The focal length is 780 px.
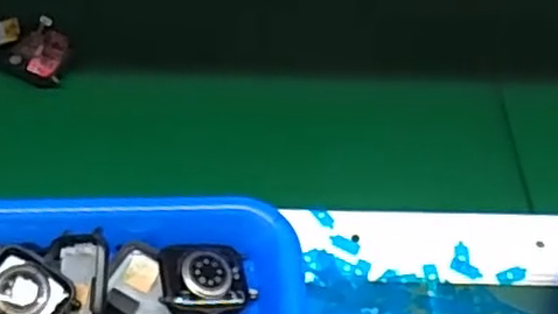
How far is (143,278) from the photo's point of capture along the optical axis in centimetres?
38.3

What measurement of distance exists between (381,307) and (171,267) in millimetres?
107

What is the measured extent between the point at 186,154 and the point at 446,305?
0.264 meters

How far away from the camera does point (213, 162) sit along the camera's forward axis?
1.981 ft

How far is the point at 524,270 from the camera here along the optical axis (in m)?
0.411

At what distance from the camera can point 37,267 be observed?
1.178 feet

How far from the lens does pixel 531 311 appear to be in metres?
0.399

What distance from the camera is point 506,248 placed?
418mm

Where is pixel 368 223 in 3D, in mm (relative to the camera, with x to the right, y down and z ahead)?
(47, 36, 419)

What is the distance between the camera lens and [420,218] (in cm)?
42.6

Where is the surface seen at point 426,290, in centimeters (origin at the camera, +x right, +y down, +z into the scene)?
(7.4, 6.8, 40.0)

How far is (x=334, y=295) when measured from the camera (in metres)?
0.393

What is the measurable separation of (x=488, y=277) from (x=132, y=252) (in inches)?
7.18

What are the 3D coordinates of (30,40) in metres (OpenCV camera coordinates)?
(-0.151, -0.071, 0.463)

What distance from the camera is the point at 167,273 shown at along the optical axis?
1.210ft
